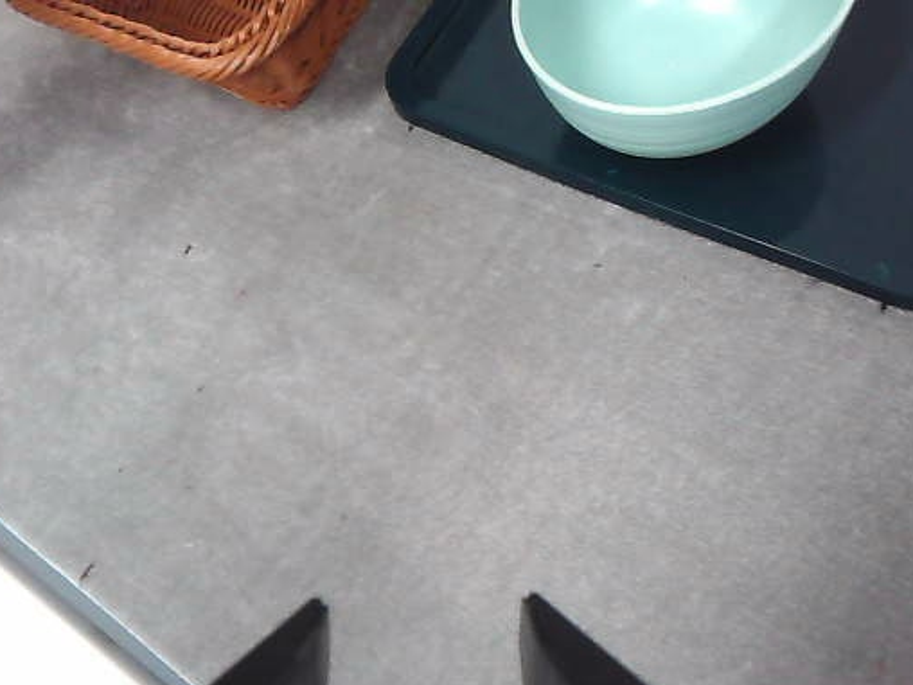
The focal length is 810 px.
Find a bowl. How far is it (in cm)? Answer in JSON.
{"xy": [676, 65], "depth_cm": 34.3}
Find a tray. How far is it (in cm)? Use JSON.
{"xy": [894, 200], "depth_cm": 29.6}
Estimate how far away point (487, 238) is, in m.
0.346
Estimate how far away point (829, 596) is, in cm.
26.2
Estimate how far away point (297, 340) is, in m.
0.356
